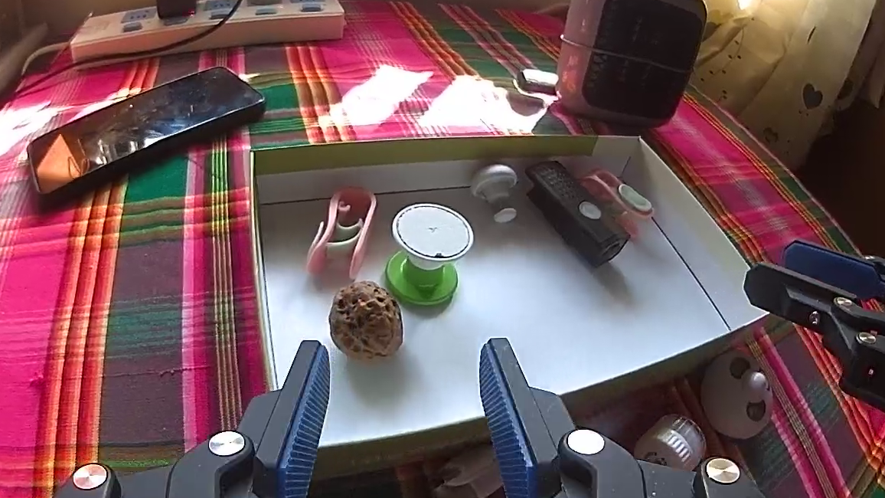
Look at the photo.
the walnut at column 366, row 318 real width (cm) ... 2.6
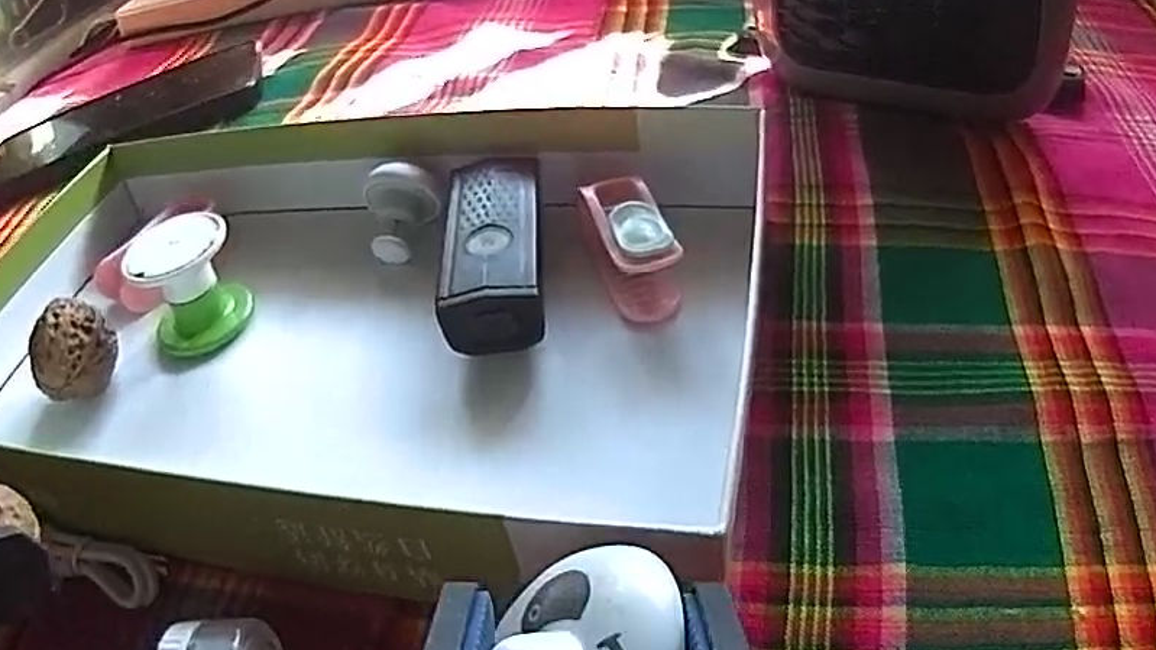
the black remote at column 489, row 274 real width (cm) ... 2.6
